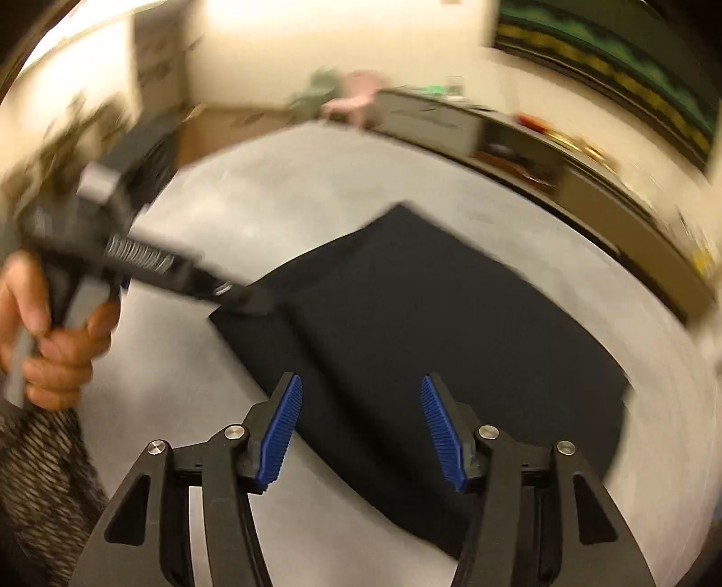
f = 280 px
The distance from the camera to point column 422, row 121 is 1.34 m.
A string stretched from point column 410, row 118 to point column 223, row 141 would measure 1.66 m.
The direct distance between point column 446, row 120 and point column 419, row 89 works out to 0.42 m.
Between point column 410, row 118 and point column 451, row 455, the one closer to the camera is point column 451, row 455.
The scene depth at point column 446, row 120 is 1.26 m.
The range from the camera to point column 257, row 158 is 0.53 m.
The z-distance from the camera to point column 223, row 141 is 1.96 m.
The camera sees point column 419, row 89 at a depth of 1.40 m.
